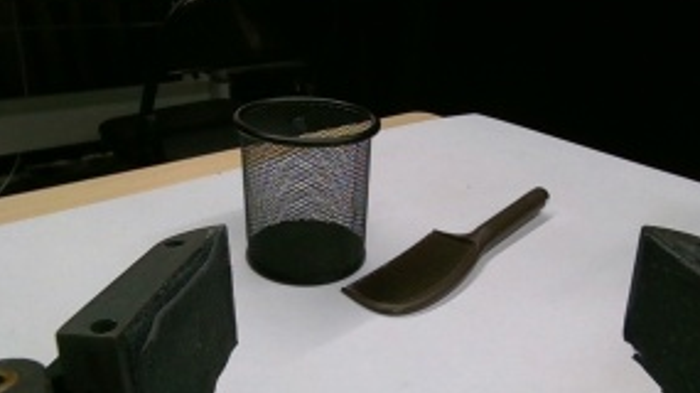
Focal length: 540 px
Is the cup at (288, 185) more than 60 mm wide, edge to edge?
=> Yep.
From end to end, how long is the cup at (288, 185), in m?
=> 0.127 m.
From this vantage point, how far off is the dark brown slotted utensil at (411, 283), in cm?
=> 34.8 cm.
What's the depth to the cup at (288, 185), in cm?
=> 31.0 cm.
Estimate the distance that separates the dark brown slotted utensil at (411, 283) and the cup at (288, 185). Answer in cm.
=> 10.1 cm.
